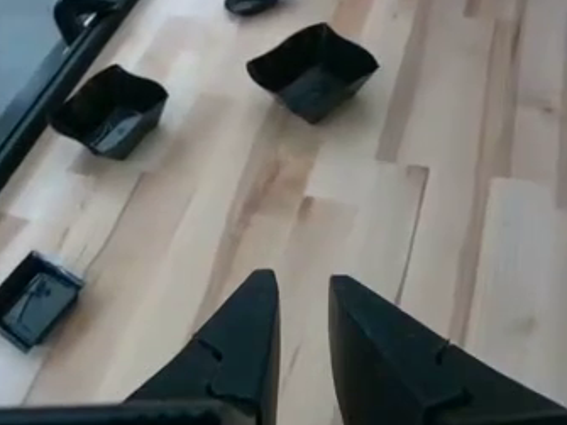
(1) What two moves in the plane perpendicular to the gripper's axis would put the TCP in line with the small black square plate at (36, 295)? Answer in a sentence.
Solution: Go 0.177 m left and 0.152 m down.
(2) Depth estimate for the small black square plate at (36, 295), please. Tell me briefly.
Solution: Depth: 0.412 m.
